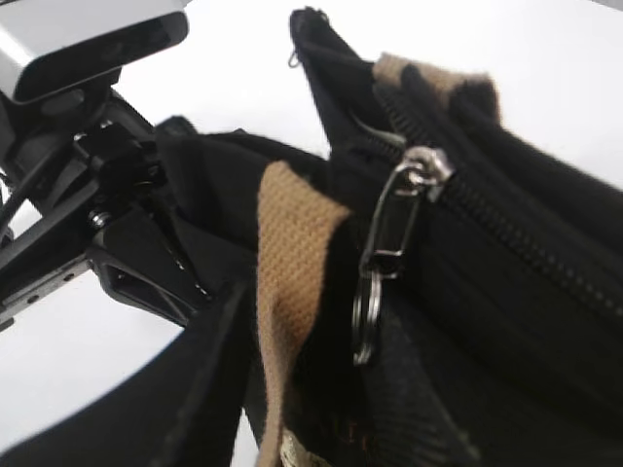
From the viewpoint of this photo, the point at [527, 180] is 3 in away.
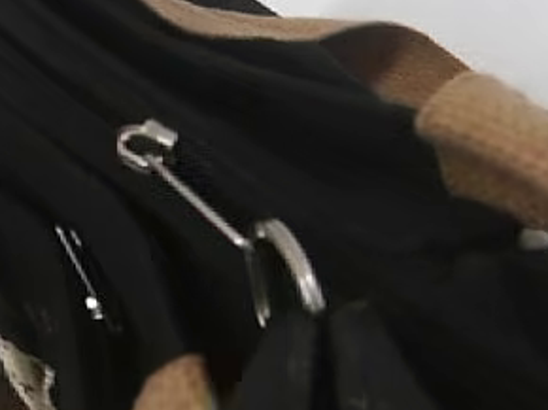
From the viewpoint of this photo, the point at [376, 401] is 4 in away.
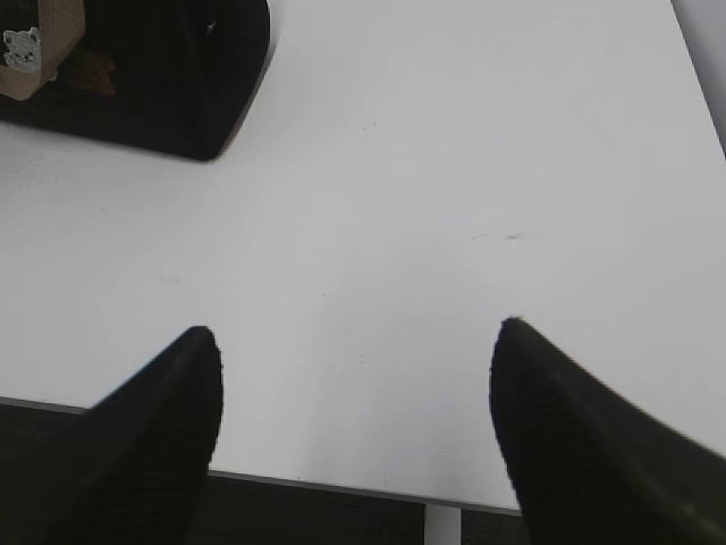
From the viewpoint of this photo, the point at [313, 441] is 13 in away.
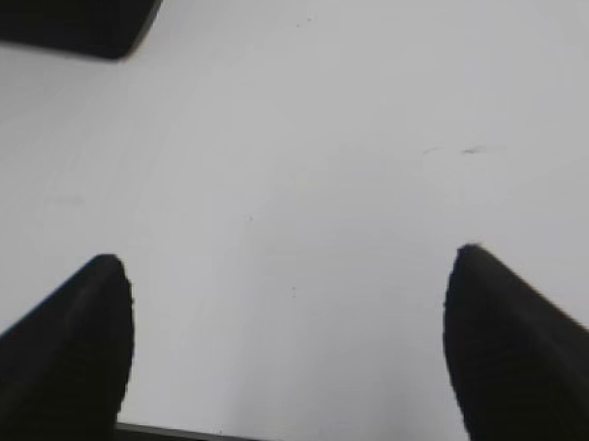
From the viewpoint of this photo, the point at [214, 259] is 14 in away.
